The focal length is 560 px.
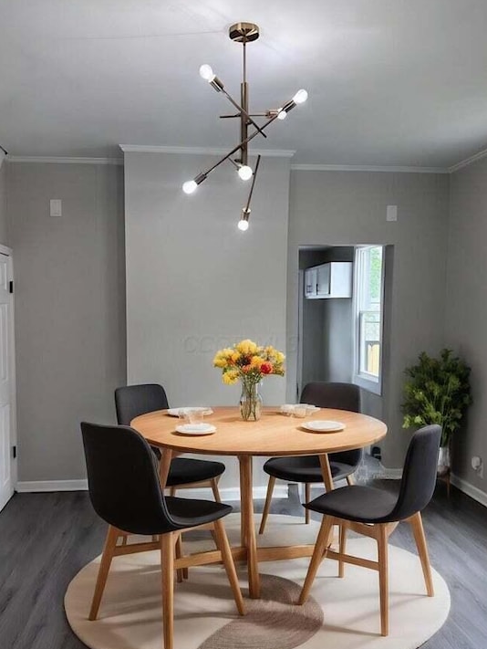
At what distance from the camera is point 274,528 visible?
3.50 meters

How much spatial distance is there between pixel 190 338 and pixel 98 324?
746 mm

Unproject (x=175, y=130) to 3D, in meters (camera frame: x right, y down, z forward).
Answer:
(-0.44, -1.25, 3.62)

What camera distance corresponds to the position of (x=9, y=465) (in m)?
4.08

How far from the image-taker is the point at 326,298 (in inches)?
256

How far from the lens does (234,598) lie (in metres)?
2.58

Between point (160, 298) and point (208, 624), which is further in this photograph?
point (160, 298)

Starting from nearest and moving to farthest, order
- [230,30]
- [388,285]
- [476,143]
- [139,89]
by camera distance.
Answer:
[230,30], [139,89], [476,143], [388,285]

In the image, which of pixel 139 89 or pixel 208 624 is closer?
pixel 208 624

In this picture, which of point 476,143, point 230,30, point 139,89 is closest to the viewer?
point 230,30

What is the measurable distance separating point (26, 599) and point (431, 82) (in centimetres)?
326

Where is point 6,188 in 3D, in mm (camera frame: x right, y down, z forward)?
(-1767, -1012, 4175)

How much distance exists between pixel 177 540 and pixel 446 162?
346cm

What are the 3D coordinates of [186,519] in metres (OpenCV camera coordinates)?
(-0.24, 0.81, 2.28)

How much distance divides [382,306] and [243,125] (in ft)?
9.25

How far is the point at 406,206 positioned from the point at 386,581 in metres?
3.11

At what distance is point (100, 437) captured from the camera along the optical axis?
2.20 metres

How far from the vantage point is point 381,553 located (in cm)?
235

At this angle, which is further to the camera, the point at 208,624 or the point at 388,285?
the point at 388,285

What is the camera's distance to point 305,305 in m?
7.41

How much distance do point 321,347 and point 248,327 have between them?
3.21 metres

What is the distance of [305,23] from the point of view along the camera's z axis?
2.27 metres

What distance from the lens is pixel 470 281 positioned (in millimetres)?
4279
